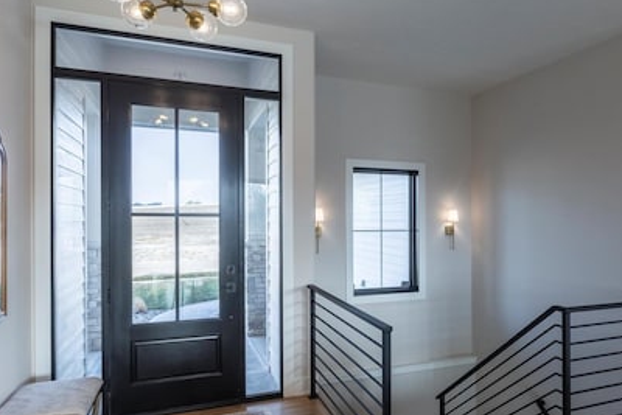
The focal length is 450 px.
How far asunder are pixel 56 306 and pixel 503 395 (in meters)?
4.62

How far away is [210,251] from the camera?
12.5 feet

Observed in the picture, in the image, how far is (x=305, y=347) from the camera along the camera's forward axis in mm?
3872

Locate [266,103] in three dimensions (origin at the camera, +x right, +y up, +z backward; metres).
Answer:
(-0.35, 0.89, -4.05)

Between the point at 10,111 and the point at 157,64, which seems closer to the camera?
the point at 10,111

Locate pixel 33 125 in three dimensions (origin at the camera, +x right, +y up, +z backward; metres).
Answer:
(-1.88, 0.56, -3.51)

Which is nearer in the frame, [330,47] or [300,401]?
[300,401]

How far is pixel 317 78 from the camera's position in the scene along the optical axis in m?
5.38

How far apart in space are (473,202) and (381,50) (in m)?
2.51

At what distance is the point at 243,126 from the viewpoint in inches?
155

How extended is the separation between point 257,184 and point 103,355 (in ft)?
5.69

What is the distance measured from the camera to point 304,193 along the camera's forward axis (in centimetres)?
394

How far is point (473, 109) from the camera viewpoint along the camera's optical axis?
19.2ft

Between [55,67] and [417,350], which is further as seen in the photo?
[417,350]

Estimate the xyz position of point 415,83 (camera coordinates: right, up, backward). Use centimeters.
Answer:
(131, 152, -545)

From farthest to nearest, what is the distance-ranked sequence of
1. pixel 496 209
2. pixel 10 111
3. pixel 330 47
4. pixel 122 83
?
1. pixel 496 209
2. pixel 330 47
3. pixel 122 83
4. pixel 10 111

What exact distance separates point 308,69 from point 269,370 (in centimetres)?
262

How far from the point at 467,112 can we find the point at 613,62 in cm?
223

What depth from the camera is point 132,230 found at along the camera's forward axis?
12.2 feet

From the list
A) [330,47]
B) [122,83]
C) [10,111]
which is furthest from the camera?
[330,47]

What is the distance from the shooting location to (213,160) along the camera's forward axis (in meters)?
3.86

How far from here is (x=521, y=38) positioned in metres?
3.91

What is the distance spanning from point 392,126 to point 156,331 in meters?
3.51
